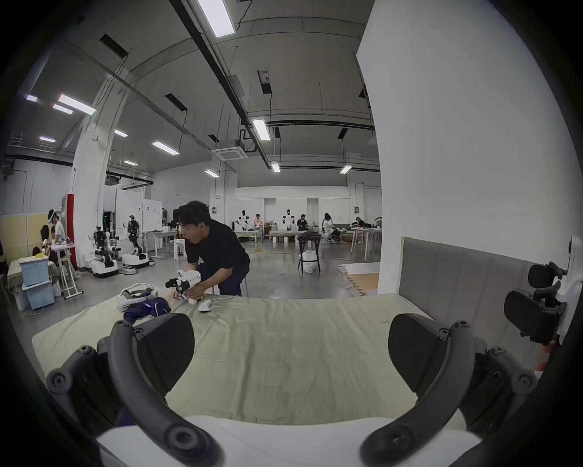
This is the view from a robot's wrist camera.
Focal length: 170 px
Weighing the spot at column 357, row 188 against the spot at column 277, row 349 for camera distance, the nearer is the spot at column 277, row 349.
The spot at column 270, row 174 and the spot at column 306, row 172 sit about 1.76 m from each other.
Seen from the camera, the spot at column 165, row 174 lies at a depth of 7.76 m.
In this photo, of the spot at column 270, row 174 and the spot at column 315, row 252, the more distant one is the spot at column 270, row 174.
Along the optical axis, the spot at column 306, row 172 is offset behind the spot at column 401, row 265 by 7.02 m.
